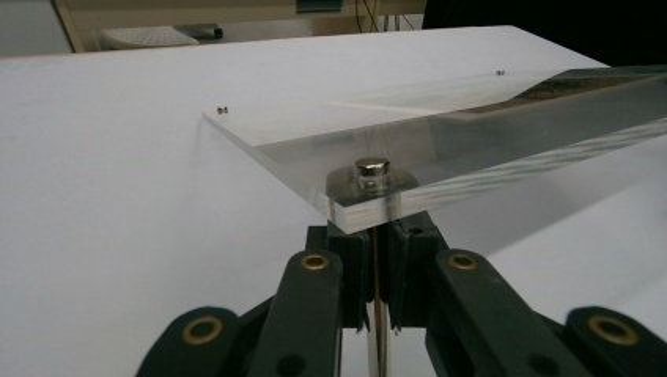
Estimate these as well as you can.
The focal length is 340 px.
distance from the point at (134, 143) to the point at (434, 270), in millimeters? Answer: 237 millimeters
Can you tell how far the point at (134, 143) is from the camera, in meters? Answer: 0.239 meters
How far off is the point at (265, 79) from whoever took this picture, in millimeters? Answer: 330 millimeters
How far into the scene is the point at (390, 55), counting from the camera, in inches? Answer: 16.1 inches
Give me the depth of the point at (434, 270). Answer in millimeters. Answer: 73 millimeters
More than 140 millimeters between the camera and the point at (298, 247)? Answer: Yes
